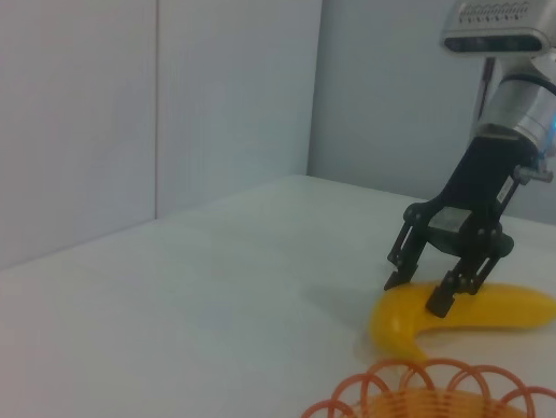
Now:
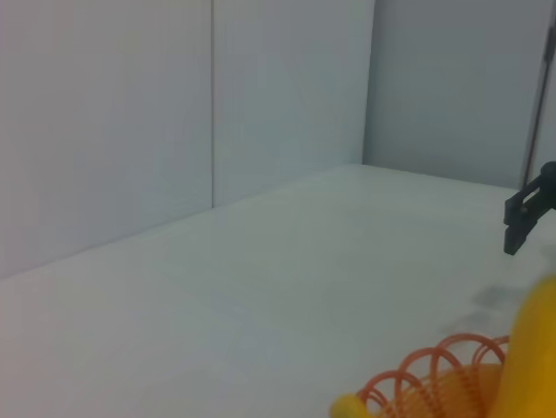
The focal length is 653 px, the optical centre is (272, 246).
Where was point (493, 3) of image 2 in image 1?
[431, 22]
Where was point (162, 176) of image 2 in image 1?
[101, 188]
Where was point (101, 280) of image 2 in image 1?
[35, 297]
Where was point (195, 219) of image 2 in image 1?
[135, 231]
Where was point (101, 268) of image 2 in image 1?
[35, 284]
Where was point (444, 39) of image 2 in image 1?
[385, 54]
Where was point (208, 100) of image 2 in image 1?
[149, 112]
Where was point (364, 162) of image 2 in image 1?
[308, 170]
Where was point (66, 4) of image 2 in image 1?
[0, 15]
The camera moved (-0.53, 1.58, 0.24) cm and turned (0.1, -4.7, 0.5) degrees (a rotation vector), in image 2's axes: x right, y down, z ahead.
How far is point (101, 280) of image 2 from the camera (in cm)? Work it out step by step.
Match in image 1: (35, 297)
Lens distortion: small
With the camera's turn undone = (35, 297) rotated by (-0.1, 4.7, -0.5) degrees = (94, 299)
Disparity in y = 299 - 280 = 19 px
Pixels from centre = 299 - 246 = 53 px
Depth = (focal length * move down - pixels from centre * move ahead) / disparity = (653 * 1.58 - 53 * 0.24) / 19 = (1031.74 - 12.72) / 19 = 1019.02 / 19 = 53.6 cm
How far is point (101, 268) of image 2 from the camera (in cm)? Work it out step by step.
Match in image 1: (35, 284)
Lens distortion: small
With the camera's turn undone = (35, 284) rotated by (-0.1, 4.7, -0.5) degrees = (94, 286)
Disparity in y = 286 - 268 = 18 px
Pixels from centre = 286 - 246 = 40 px
Depth = (focal length * move down - pixels from centre * move ahead) / disparity = (653 * 1.58 - 40 * 0.24) / 18 = (1031.74 - 9.6) / 18 = 1022.14 / 18 = 56.8 cm
